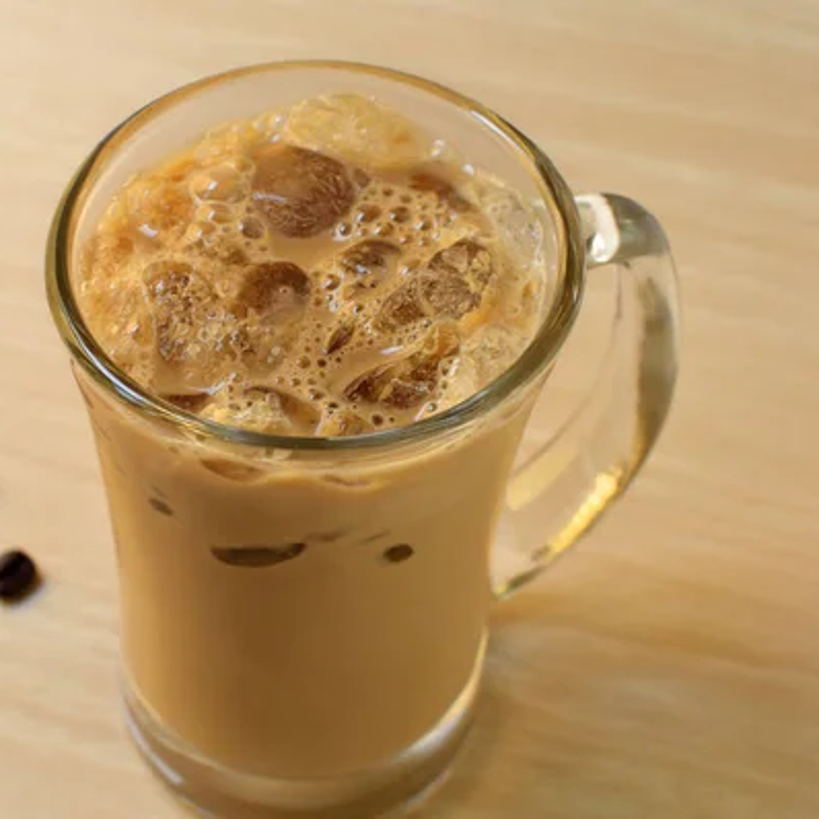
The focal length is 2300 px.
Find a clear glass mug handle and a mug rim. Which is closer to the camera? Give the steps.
Clear glass mug handle: at (612, 400), depth ≈ 39.2 cm
Mug rim: at (324, 443), depth ≈ 31.8 cm
Compare the depths: 31.8 < 39.2
Closer to the camera: mug rim
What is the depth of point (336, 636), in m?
0.363
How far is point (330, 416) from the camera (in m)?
0.336
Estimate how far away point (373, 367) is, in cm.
34.3
